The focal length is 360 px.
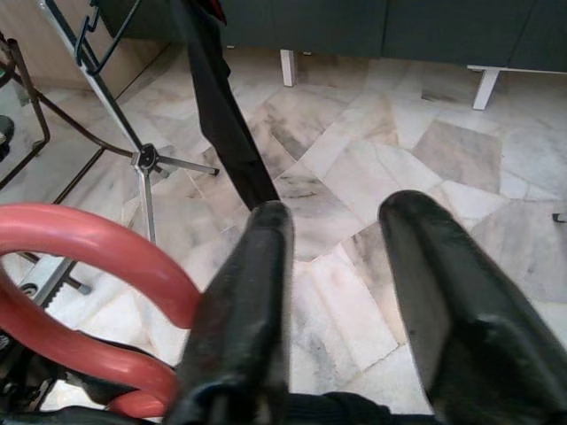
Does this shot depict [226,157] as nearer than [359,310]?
Yes

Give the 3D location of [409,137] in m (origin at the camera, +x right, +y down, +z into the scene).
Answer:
(0.400, -0.225, 1.122)

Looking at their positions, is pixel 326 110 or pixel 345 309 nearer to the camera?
pixel 345 309

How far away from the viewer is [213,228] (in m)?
1.01

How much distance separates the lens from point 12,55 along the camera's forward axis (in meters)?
0.84

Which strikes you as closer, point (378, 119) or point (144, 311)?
point (144, 311)

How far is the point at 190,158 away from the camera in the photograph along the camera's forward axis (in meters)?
1.19

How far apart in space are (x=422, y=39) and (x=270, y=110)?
0.53m

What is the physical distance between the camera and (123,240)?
0.07 meters

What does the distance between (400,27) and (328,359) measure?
0.88m

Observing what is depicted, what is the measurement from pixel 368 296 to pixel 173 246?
0.54 metres

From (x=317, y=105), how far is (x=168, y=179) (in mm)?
570

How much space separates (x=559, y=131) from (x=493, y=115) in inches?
7.30

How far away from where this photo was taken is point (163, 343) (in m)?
0.85

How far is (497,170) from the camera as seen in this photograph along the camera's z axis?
1020mm

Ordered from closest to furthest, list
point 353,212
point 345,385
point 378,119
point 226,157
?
point 226,157 < point 345,385 < point 353,212 < point 378,119

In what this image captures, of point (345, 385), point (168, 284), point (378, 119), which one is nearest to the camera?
point (168, 284)

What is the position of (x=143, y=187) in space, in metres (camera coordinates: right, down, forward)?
(-0.339, -0.051, 0.855)

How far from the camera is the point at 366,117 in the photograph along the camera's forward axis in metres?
1.20

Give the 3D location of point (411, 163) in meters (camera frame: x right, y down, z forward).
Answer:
(0.385, -0.136, 1.067)

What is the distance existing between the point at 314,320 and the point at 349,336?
0.290ft

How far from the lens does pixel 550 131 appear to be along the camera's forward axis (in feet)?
3.54

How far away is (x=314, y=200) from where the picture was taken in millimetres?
1030
